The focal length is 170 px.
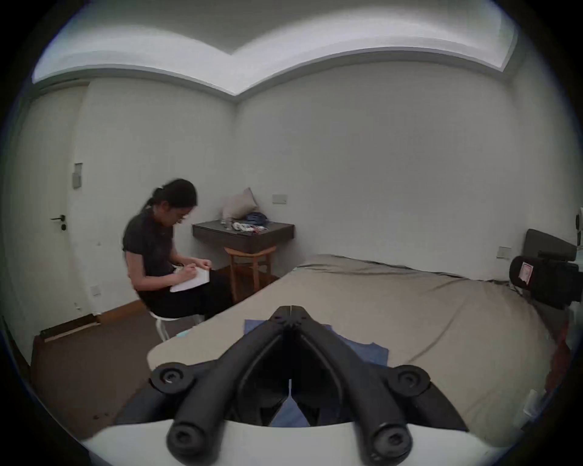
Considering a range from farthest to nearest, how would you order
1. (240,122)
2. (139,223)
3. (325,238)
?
(240,122) > (325,238) > (139,223)

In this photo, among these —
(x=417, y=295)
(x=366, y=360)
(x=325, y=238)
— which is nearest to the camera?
(x=366, y=360)

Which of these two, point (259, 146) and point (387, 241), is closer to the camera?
point (387, 241)

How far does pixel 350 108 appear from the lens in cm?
116.9

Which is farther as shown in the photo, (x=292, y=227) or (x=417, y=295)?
(x=292, y=227)

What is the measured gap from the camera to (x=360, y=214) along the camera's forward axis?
132.6cm

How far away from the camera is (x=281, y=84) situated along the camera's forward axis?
1435 mm

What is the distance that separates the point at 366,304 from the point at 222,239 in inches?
46.70

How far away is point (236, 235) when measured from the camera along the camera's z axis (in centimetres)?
128.4

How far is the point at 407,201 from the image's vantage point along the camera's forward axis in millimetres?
1105

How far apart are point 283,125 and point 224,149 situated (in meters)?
0.806

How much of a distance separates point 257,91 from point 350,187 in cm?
162.5

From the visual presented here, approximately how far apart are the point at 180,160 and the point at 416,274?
238.9cm

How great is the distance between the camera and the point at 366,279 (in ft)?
3.443

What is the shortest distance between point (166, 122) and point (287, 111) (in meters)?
1.269

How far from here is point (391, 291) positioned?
2.878ft

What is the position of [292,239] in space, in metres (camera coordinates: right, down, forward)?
(0.008, 0.058, 1.710)

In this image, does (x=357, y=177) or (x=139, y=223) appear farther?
(x=357, y=177)

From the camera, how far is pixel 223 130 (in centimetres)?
177.1

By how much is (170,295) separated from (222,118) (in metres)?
2.037

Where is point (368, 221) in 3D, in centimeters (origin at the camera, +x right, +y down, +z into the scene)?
(61.6, -9.5, 130.0)

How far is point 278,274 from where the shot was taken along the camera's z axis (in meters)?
1.896

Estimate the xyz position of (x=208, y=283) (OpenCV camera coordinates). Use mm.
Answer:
(-417, 251, 783)
